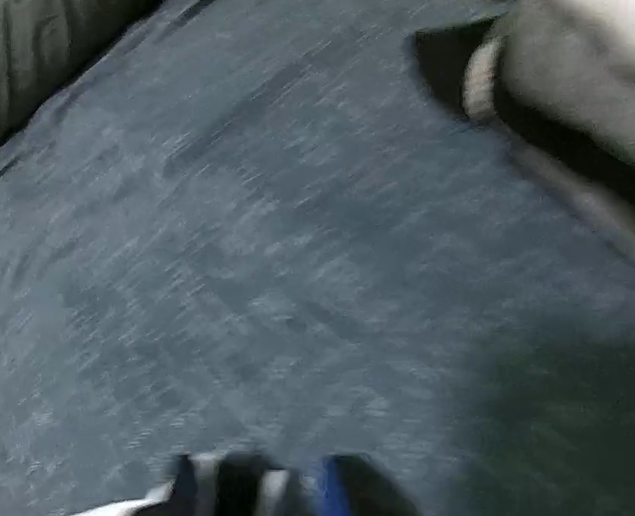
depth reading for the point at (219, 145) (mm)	253
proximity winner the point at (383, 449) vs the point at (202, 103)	point at (383, 449)
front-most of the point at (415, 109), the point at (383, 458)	point at (383, 458)
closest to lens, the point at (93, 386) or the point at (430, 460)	point at (430, 460)
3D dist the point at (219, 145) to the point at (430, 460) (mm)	199
